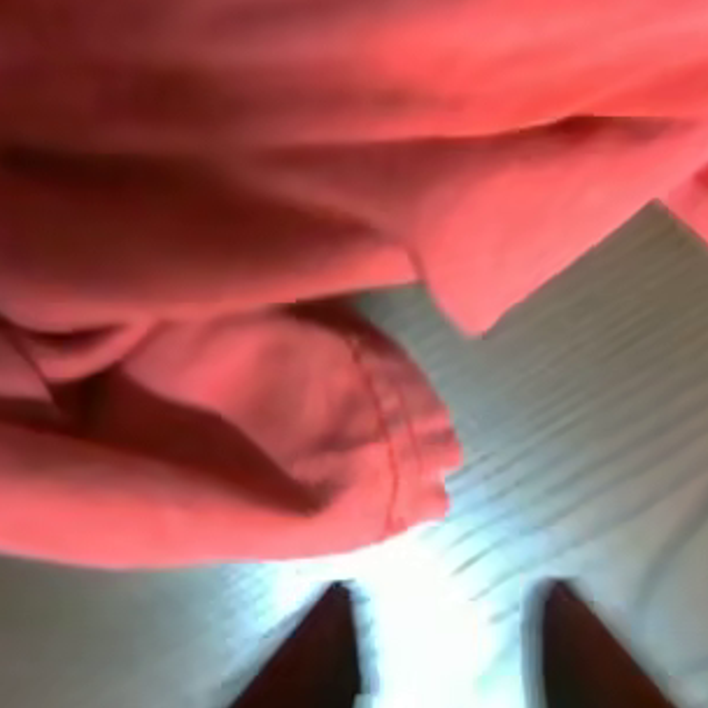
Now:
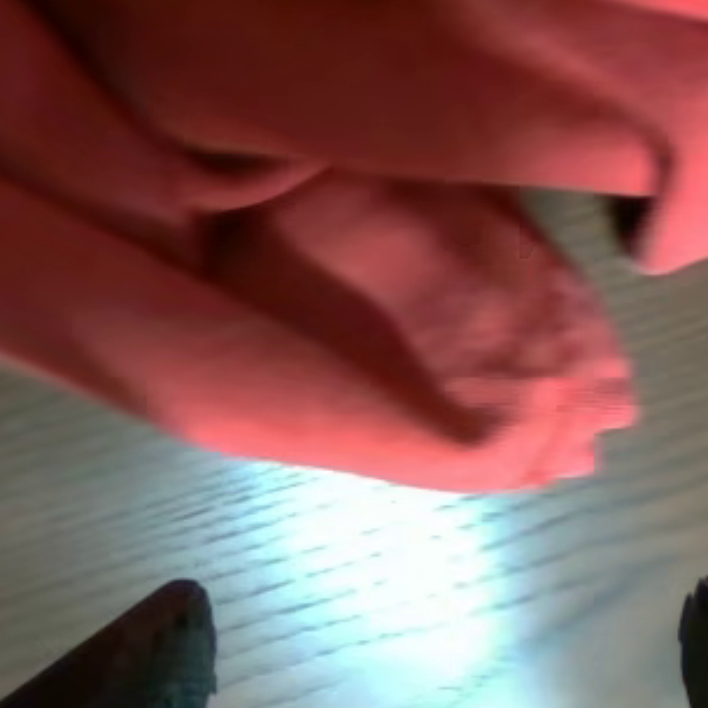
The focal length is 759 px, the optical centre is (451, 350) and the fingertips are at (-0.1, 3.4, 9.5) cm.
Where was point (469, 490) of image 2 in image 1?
[334, 551]
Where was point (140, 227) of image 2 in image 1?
[13, 406]
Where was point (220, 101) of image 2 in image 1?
[57, 293]
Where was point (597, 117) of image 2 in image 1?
[355, 231]
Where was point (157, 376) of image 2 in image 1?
[38, 520]
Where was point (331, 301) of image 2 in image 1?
[183, 425]
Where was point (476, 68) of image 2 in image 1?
[251, 219]
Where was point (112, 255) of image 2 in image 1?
out of view
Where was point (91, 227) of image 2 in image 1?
out of view
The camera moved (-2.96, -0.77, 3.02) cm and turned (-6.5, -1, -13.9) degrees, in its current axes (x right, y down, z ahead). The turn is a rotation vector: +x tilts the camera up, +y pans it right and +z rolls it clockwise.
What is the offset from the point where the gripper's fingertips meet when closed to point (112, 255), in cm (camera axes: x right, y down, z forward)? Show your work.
Same point in image 1: out of view, so can't triangulate
Depth by eye ≈ 10.6 cm
Right of the camera = (x − centre x) × depth ÷ focal length = (112 − 451) × 10.6 ÷ 759 = -4.7 cm
Down from the camera = (y − centre y) × depth ÷ focal length = (255 − 350) × 10.6 ÷ 759 = -1.3 cm
From the fingertips = (right, down, depth) − fingertips = (-4.7, -1.3, 10.6) − (-0.1, 3.4, 9.5) = (-4.6, -4.7, 1.1) cm
Would closing now pinch that exact spot? no
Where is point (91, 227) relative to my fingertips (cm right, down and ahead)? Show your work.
Same point in image 1: out of view, so can't triangulate
Depth by eye ≈ 10.6 cm
Right of the camera = (x − centre x) × depth ÷ focal length = (91 − 451) × 10.6 ÷ 759 = -5.0 cm
Down from the camera = (y − centre y) × depth ÷ focal length = (227 − 350) × 10.6 ÷ 759 = -1.7 cm
From the fingertips = (right, down, depth) − fingertips = (-5.0, -1.7, 10.6) − (-0.1, 3.4, 9.5) = (-4.9, -5.1, 1.1) cm
Would closing now pinch that exact spot? no
